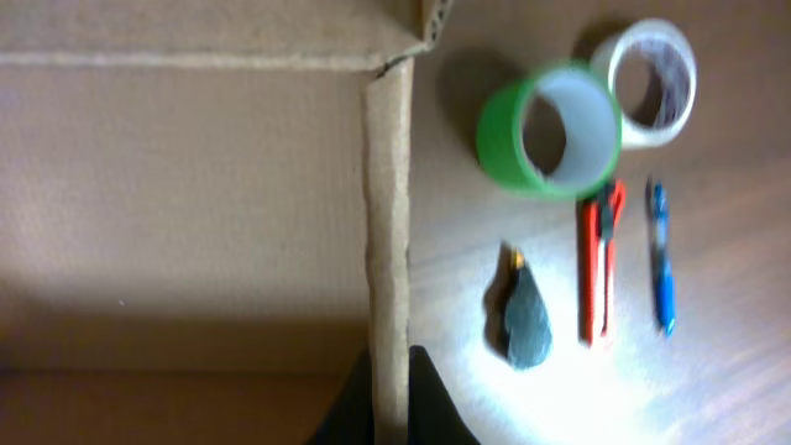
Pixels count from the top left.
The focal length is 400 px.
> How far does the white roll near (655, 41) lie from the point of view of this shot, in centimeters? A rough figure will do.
Around 33 centimeters.
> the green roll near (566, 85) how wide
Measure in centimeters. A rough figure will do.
I'd say 10 centimeters.
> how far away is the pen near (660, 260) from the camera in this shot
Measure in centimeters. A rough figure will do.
Estimated at 37 centimeters.
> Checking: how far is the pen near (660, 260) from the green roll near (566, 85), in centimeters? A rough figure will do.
It comes to 19 centimeters.
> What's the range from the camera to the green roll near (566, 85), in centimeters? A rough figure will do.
I'd estimate 29 centimeters.
